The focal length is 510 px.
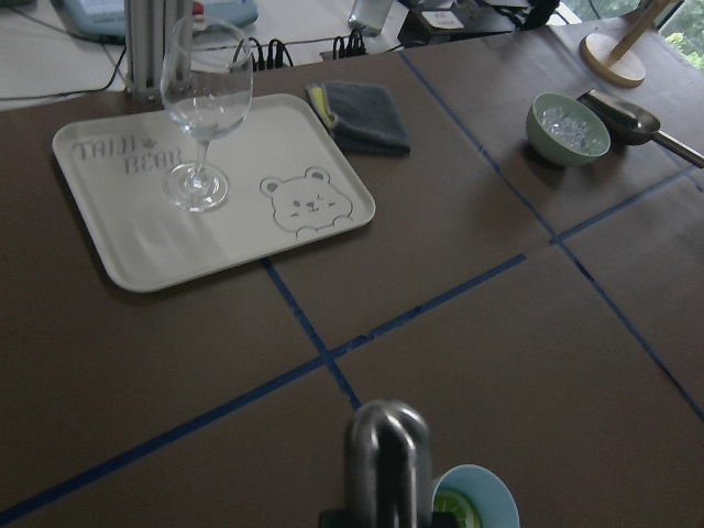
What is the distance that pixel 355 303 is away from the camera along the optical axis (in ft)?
1.82

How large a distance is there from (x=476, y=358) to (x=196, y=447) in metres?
0.31

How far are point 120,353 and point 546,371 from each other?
1.483ft

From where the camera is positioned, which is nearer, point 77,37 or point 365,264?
point 365,264

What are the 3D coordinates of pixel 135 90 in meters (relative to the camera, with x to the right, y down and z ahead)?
(-0.251, -0.204, 0.592)

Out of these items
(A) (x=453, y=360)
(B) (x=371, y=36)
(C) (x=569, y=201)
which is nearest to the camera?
(A) (x=453, y=360)

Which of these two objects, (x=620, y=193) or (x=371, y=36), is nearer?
(x=620, y=193)

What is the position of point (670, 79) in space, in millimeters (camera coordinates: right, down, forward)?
(689, -406, 1104)

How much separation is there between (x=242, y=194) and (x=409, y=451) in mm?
477

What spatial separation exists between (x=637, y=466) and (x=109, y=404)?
54.5cm

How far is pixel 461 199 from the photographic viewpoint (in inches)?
27.29

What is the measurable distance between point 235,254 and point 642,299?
1.813ft

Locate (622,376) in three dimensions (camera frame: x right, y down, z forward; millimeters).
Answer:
(327, 133, 621)

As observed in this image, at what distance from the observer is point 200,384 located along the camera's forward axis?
0.46 m

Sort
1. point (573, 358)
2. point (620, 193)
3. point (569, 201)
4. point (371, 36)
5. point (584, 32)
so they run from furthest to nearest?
point (584, 32) → point (371, 36) → point (620, 193) → point (569, 201) → point (573, 358)

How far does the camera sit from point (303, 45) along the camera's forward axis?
933mm

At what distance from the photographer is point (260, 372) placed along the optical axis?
1.586 feet

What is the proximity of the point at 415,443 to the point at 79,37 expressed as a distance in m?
0.86

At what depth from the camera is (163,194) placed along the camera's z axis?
54.8 centimetres

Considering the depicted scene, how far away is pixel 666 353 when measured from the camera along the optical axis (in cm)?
66.6

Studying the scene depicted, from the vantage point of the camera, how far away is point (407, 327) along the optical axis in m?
0.56

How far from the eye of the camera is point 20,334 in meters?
0.43

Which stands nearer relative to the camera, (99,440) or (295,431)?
(99,440)
